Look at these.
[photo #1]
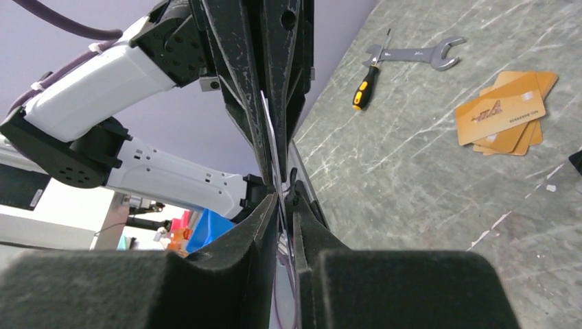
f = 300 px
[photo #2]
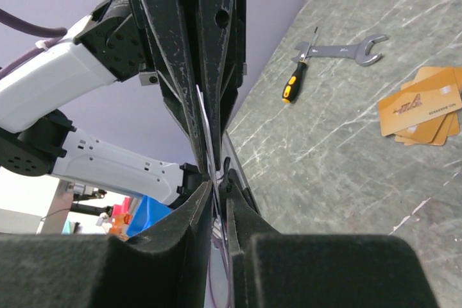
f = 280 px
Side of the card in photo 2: right.
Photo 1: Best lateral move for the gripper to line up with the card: right.
